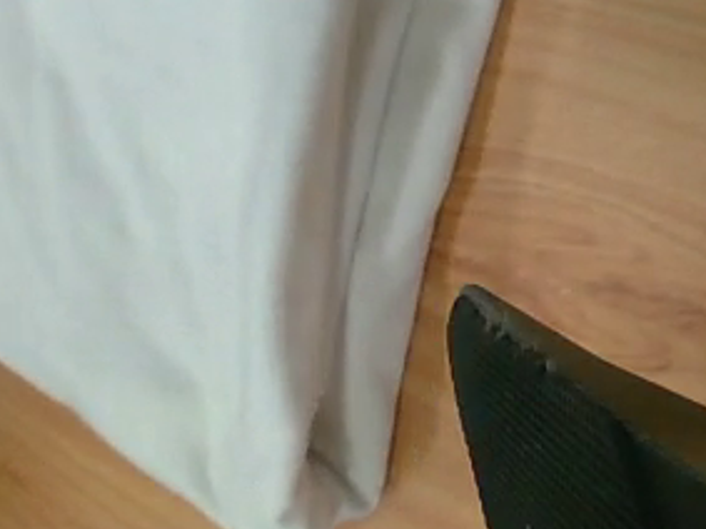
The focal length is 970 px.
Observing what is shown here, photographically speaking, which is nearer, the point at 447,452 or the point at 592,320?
the point at 592,320

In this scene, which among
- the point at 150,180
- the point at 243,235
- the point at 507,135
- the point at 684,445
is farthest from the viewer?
the point at 150,180

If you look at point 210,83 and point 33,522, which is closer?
point 210,83

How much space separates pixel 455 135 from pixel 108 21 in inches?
3.83

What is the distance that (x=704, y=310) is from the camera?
0.204 metres

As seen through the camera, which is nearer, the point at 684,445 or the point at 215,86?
the point at 684,445

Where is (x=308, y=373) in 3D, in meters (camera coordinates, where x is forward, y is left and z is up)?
(0.237, 0.011, -0.026)

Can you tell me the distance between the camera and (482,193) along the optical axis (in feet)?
0.735

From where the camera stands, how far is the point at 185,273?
258 mm

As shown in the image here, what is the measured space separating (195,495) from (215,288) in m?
0.073

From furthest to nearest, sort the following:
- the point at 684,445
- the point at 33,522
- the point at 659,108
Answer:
the point at 33,522 → the point at 659,108 → the point at 684,445

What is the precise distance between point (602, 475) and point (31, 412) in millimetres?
346

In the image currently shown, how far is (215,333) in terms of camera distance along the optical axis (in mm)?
257

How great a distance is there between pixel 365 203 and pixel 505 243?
0.034m

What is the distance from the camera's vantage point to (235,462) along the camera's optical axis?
26.8 cm

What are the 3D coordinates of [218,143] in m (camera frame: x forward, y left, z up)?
(0.232, 0.033, 0.029)

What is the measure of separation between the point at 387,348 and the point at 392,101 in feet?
0.214

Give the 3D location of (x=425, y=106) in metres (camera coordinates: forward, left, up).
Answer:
(0.209, -0.015, 0.034)

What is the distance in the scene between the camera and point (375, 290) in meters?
0.228

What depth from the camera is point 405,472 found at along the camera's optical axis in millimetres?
275

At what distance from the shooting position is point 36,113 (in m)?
0.282

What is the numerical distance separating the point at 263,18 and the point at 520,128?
0.060 m

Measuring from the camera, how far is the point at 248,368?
247 mm
